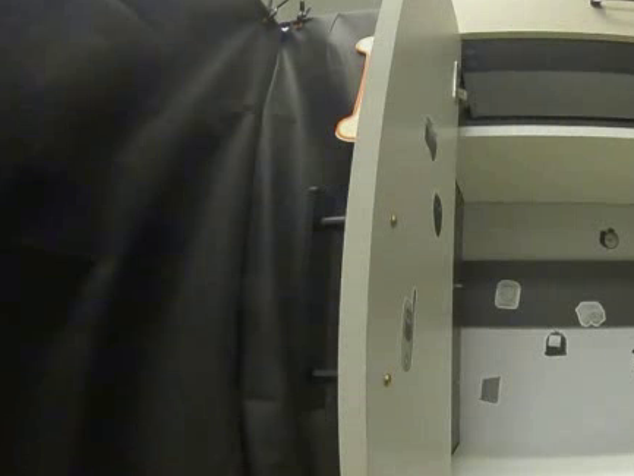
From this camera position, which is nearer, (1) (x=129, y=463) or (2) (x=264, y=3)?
(1) (x=129, y=463)

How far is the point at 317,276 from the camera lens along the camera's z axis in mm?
880

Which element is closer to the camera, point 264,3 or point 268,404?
point 268,404

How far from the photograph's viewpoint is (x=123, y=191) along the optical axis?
645mm

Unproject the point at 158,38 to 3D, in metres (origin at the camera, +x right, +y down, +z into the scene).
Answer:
(-0.291, -0.367, 0.684)

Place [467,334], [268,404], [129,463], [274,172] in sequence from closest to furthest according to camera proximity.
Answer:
[129,463] → [467,334] → [268,404] → [274,172]

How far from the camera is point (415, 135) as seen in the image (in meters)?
0.307

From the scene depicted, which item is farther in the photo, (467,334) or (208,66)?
(208,66)

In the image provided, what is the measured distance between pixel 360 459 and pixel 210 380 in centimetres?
59.5

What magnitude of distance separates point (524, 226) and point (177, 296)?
565 millimetres

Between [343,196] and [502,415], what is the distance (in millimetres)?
532

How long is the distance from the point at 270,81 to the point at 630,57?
74.2cm

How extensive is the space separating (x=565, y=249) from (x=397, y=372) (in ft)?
1.726

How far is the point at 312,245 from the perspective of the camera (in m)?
0.896

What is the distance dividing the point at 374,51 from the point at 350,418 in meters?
0.229

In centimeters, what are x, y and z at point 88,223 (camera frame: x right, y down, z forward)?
(-31.8, -3.3, 58.7)

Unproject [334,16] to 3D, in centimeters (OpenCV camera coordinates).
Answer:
(-0.7, -61.6, 105.1)

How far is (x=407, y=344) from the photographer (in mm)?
272

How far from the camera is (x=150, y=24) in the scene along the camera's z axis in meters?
0.656

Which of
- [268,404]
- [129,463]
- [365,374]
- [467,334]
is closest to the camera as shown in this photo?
[365,374]

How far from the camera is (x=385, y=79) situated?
0.820 feet

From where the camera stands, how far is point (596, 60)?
20.47 inches

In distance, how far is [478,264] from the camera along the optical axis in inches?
27.51
